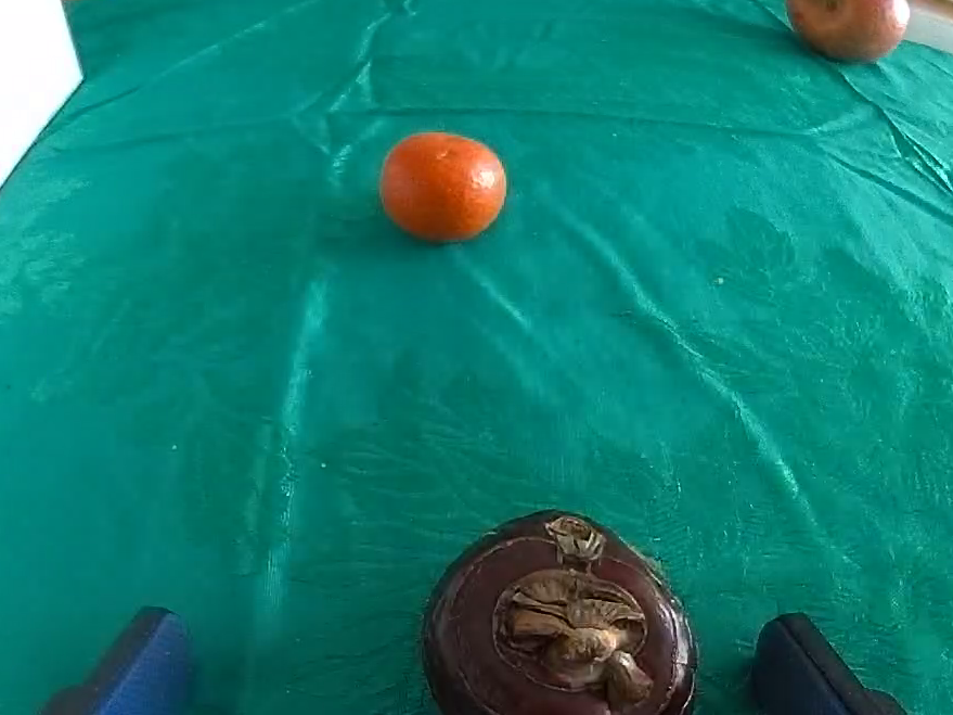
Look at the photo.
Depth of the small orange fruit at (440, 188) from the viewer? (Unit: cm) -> Roughly 16.1 cm.
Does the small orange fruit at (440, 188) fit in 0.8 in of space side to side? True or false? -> False.
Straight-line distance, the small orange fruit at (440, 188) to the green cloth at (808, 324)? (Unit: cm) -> Roughly 10.3 cm.
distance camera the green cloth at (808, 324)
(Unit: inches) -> Roughly 6.4 in.
